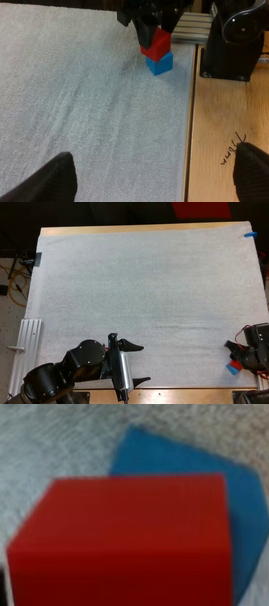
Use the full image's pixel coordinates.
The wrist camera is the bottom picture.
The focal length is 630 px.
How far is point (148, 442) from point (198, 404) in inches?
0.71

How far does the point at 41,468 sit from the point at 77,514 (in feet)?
0.244

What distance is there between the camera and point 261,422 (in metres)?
0.180

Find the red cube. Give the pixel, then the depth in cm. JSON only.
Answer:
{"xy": [122, 599], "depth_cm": 10.5}

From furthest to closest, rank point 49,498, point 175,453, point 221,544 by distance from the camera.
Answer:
point 175,453 → point 49,498 → point 221,544

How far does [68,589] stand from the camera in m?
0.105

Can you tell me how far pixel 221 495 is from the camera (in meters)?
0.126

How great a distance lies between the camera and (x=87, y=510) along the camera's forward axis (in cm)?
12.0

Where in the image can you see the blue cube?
(241, 511)

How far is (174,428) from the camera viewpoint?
182mm

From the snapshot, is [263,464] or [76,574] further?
[263,464]

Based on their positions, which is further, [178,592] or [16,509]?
[16,509]

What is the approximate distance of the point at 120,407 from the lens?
0.592 feet

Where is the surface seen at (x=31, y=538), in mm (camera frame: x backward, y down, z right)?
(-109, 6, -18)

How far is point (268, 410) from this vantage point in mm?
179

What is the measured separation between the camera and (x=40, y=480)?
0.192m

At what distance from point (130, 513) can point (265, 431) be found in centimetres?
7.7

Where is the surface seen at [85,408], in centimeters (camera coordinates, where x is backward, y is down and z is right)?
(-18.1, -2.8, -1.4)
